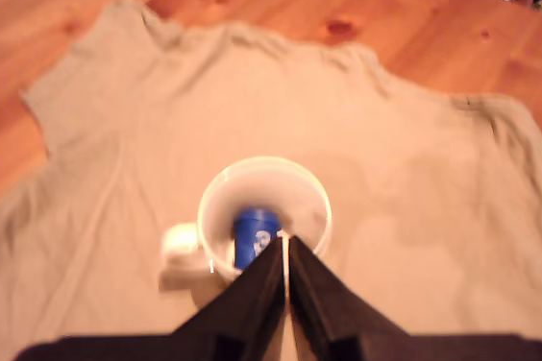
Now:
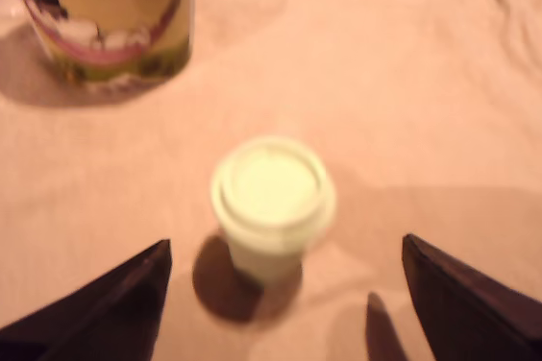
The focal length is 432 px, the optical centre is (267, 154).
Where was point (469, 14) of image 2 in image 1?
[511, 197]
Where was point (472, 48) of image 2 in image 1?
[515, 233]
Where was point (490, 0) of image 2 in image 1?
[527, 182]
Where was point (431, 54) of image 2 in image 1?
[485, 241]
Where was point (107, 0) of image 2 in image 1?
hidden
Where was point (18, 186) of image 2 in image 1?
out of view
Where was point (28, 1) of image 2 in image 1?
hidden
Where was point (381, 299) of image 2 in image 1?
out of view
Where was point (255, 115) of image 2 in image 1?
hidden
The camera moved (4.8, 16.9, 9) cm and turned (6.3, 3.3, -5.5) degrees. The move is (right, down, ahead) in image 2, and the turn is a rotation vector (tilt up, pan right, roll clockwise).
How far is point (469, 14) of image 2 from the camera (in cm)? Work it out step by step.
Match in image 1: (511, 197)
Lens distortion: small
Without the rotation = (511, 197) rotated by (-6.3, -3.3, 5.5) degrees = (476, 266)
Parallax in y = 266 - 14 = 252 px
Pixels from centre = 266 - 154 = 112 px
Depth = (focal length * move down - pixels from centre * move ahead) / parallax = (432 * 16.9 - 112 * 9) / 252 = (7300.8 - 1008) / 252 = 6292.8 / 252 = 25.0 cm
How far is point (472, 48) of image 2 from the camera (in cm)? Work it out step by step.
Match in image 1: (515, 233)
Lens distortion: small
Without the rotation = (515, 233) rotated by (-6.3, -3.3, 5.5) degrees = (479, 303)
Parallax in y = 303 - 48 = 255 px
Pixels from centre = 303 - 154 = 149 px
Depth = (focal length * move down - pixels from centre * move ahead) / parallax = (432 * 16.9 - 149 * 9) / 255 = (7300.8 - 1341) / 255 = 5959.8 / 255 = 23.4 cm
